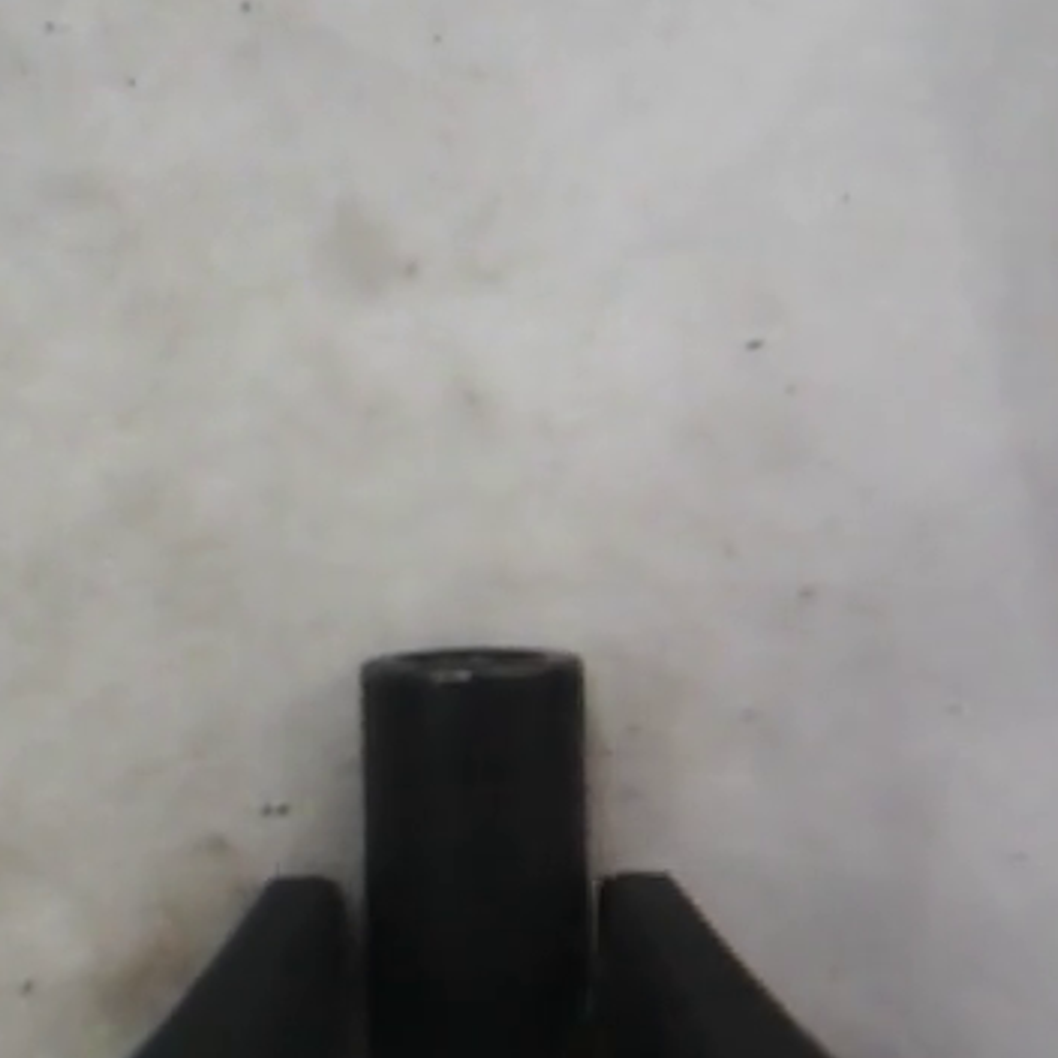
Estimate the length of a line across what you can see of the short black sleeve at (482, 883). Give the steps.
Physical size ≈ 1.8 cm
Endpoints: (363, 885), (592, 882)
Size in the image = √((592 - 363)² + (885 - 882)²) = 229 px
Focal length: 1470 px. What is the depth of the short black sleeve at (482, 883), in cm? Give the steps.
Distance from the camera = focal length × physical size / size in the image = 1470 × 1.8 / 229 = 11.6 cm
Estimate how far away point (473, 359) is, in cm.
12.4
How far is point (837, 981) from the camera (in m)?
0.13
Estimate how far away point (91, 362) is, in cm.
12.0
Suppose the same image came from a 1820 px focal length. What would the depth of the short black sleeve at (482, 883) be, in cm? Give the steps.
Distance from the camera = focal length × physical size / size in the image = 1820 × 1.8 / 229 = 14.3 cm
